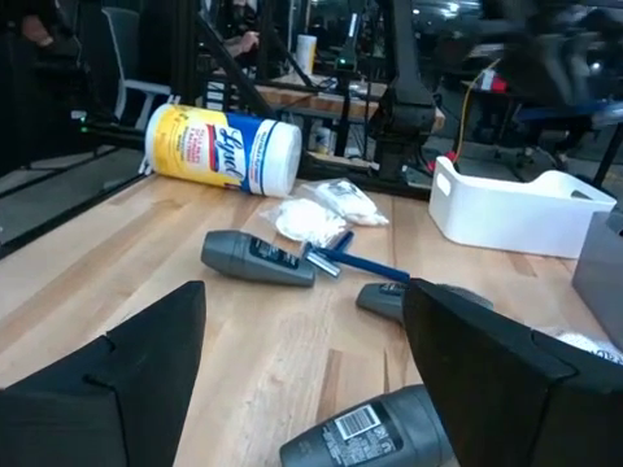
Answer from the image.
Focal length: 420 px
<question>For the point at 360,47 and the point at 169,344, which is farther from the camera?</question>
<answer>point at 360,47</answer>
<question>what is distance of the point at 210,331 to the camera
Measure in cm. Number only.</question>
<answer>33.5</answer>
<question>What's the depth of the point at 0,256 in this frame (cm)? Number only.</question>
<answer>37.3</answer>
